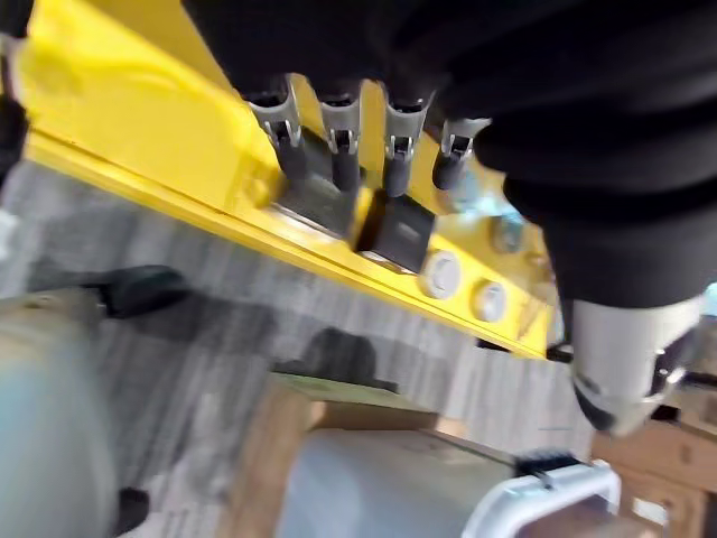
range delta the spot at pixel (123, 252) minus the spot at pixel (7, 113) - 0.334 metres
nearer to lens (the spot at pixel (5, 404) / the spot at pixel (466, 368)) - The spot at pixel (5, 404)
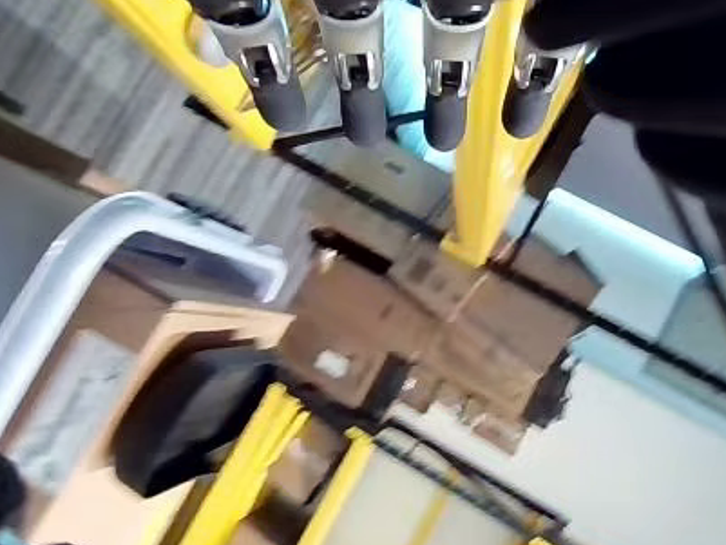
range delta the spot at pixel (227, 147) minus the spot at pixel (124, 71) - 0.418 metres
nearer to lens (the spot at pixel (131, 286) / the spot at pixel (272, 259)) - The spot at pixel (131, 286)
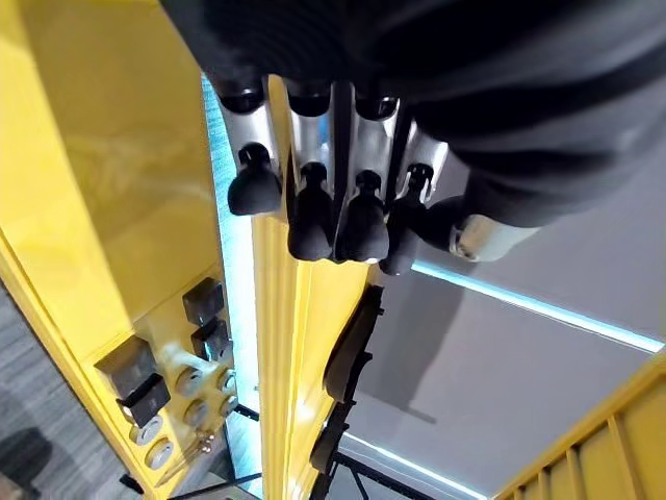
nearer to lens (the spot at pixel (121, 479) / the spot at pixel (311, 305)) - The spot at pixel (311, 305)
